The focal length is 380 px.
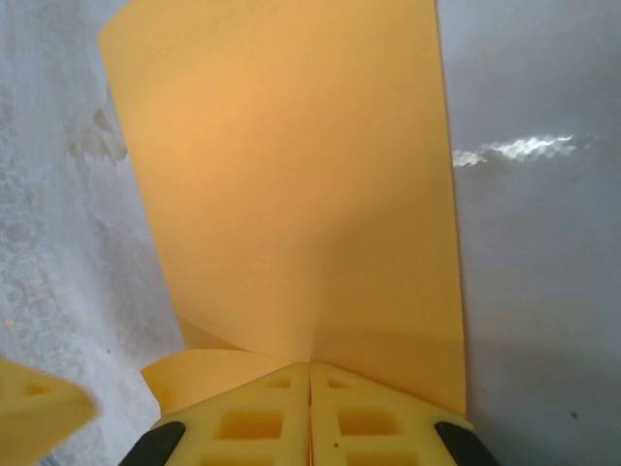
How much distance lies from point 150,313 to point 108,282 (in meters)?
0.04

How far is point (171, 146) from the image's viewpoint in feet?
0.36

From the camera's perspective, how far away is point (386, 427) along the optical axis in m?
0.07

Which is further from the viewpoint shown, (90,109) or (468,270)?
(90,109)

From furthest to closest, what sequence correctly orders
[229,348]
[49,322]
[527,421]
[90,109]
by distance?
[49,322] → [90,109] → [229,348] → [527,421]

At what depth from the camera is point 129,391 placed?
0.19 metres

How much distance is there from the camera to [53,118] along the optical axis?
0.554 feet

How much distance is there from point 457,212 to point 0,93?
26.1 cm

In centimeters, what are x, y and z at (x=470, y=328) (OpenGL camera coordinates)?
(2.7, -1.6, -6.5)

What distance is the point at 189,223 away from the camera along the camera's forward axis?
0.375 ft

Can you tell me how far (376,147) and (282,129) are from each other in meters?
0.02

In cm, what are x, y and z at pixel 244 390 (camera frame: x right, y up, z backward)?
(-1.3, -3.0, -7.5)

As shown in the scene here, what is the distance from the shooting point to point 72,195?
0.17m

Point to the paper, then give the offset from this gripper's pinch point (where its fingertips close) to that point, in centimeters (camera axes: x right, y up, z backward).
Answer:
(291, 175), offset (-0.5, 4.9, 1.1)

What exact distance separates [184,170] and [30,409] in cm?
7.5

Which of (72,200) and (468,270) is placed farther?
(72,200)

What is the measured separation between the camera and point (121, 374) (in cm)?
18.8

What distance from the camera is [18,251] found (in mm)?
276
